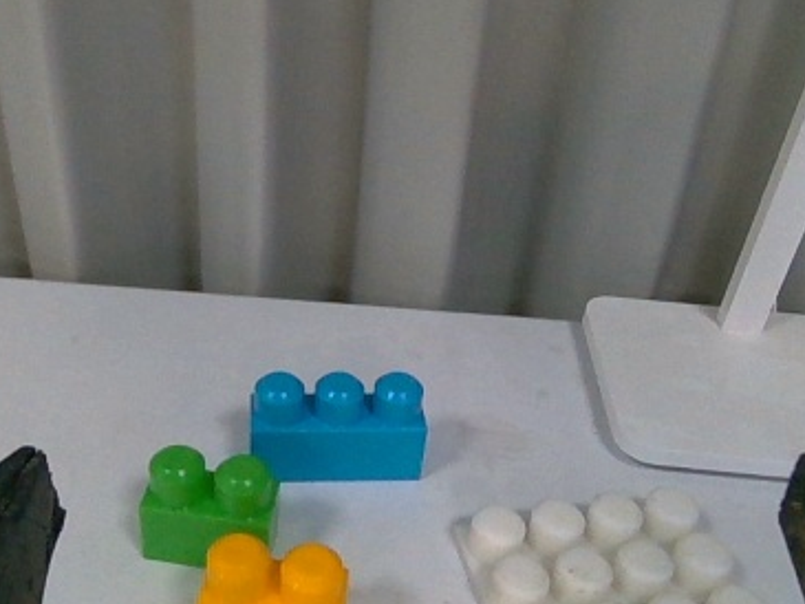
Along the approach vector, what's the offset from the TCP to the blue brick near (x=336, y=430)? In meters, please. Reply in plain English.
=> The forward offset of the blue brick near (x=336, y=430) from the gripper's fingertips along the gripper's pointing direction is 0.302 m.
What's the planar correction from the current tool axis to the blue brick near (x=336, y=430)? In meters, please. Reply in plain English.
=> In the end effector's frame, pointing the fingers straight at the blue brick near (x=336, y=430) calls for a shift of 0.004 m left and 0.224 m down.
